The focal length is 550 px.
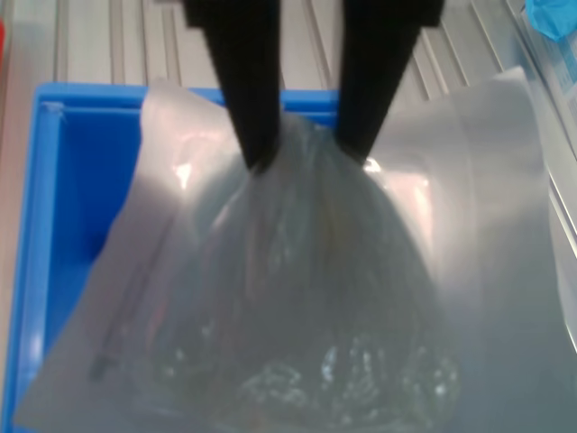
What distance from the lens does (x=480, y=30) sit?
1.674 ft

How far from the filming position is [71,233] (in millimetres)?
258

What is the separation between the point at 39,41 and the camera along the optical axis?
1.341ft

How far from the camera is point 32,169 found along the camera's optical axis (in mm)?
224

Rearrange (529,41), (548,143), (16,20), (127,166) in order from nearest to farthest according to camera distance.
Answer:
(127,166), (16,20), (548,143), (529,41)

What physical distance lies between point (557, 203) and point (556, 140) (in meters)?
0.064

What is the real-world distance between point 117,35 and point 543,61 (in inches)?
14.49

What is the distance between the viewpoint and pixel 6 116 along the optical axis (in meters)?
0.373

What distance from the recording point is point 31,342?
0.631 ft

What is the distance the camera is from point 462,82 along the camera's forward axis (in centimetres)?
47.1

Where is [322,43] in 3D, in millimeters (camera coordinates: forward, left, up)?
(464, -28, 140)

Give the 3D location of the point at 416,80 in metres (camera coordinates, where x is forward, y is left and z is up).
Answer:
(0.462, -0.106, 0.109)

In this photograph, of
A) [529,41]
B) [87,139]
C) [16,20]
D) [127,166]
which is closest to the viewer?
[87,139]

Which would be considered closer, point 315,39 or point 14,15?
point 14,15

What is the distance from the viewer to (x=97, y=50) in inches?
16.33

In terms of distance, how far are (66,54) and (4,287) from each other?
182mm

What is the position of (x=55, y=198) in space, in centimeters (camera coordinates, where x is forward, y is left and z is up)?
(22.4, 9.4, 0.5)

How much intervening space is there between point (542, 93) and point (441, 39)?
3.91 inches

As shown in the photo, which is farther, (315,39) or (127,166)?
(315,39)

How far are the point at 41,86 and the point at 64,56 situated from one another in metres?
0.188

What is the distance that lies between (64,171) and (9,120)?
0.162 m

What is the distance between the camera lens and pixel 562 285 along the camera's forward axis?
1.274 feet

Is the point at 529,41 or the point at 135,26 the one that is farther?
the point at 529,41
